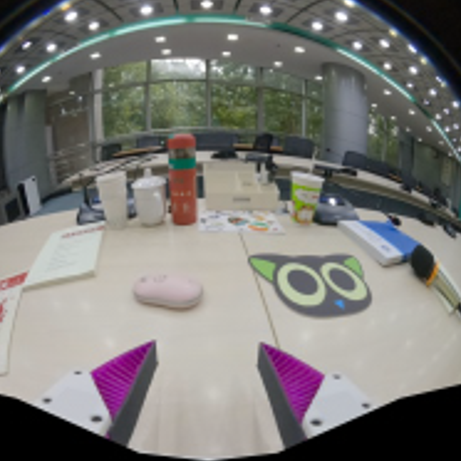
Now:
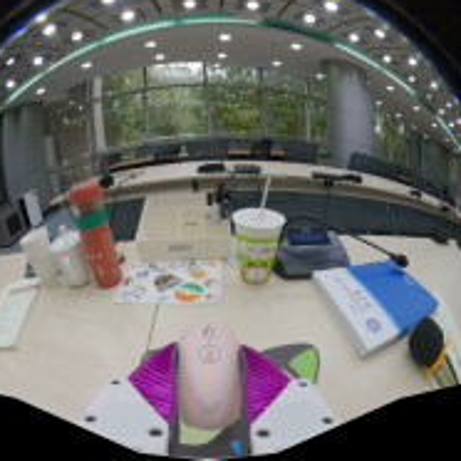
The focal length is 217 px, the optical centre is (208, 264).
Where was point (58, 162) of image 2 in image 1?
[55, 151]
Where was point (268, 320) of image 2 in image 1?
[321, 243]
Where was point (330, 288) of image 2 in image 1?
[353, 228]
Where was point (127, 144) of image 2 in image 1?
[124, 136]
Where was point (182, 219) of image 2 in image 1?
[239, 180]
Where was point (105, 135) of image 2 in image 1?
[103, 126]
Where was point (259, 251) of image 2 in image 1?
[310, 197]
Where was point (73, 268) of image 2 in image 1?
[157, 205]
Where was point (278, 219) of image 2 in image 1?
[320, 178]
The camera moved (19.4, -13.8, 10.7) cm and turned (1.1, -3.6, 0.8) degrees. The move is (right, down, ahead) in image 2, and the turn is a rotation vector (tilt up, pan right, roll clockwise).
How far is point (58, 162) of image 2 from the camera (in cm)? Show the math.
In image 1: (55, 151)
Lens distortion: too large to triangulate
Estimated depth ~ 403.0 cm
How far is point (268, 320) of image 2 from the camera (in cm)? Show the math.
In image 1: (321, 243)
Lens distortion: too large to triangulate
Estimated depth ~ 33.9 cm
